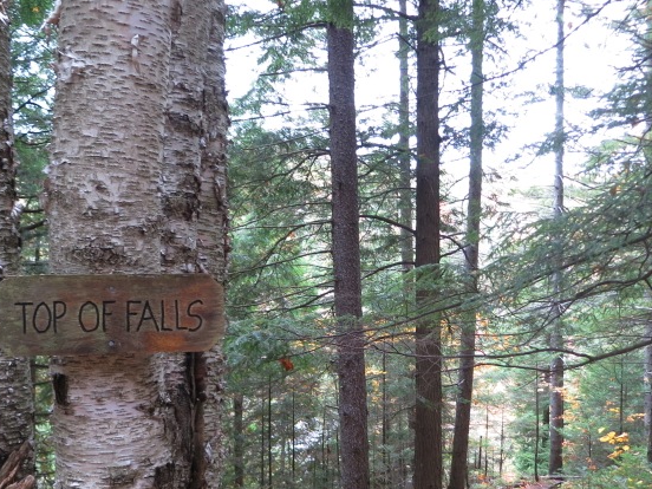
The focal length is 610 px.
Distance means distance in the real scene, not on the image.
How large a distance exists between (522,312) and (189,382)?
3179mm

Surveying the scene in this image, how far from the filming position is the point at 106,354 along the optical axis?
1785 millimetres

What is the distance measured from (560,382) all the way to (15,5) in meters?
17.6

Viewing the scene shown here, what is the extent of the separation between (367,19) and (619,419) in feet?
46.7

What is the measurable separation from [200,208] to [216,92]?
0.67 metres

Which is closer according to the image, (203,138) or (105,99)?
(105,99)

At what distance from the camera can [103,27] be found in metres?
1.97

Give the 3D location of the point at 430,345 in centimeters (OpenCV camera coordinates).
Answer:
(124, 120, 707)

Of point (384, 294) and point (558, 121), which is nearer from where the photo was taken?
point (384, 294)

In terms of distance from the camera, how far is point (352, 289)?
8.28 m

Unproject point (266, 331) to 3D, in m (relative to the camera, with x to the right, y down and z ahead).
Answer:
(-0.63, 0.95, 6.55)

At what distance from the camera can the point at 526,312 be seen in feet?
15.9

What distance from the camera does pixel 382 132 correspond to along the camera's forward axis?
33.3 feet

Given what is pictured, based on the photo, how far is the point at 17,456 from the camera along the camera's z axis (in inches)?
101

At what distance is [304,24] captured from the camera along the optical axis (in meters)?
7.13

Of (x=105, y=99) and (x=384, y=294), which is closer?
(x=105, y=99)

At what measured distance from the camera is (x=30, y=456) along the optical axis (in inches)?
105

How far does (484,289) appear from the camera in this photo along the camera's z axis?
5.02 meters

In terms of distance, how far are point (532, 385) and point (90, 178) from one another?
1976cm

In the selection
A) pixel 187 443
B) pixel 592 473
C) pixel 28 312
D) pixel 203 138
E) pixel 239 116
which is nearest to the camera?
pixel 28 312

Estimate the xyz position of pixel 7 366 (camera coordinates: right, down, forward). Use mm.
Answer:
(-1372, 540, 2703)

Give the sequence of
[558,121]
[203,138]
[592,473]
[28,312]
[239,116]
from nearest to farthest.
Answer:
[28,312] → [203,138] → [592,473] → [239,116] → [558,121]

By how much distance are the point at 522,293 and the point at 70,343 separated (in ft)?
12.7
